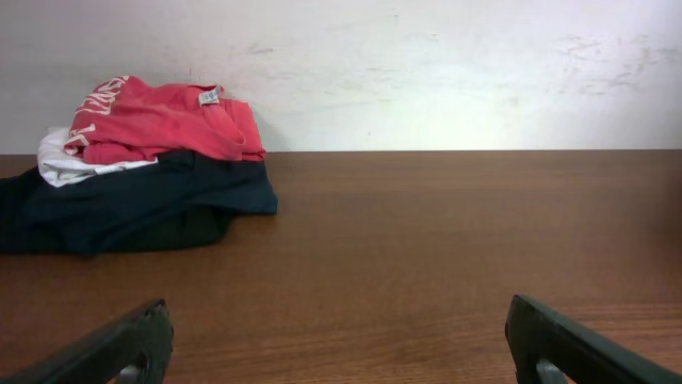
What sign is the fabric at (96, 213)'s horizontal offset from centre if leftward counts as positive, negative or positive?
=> Positive
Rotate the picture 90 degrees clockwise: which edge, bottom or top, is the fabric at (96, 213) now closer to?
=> Top
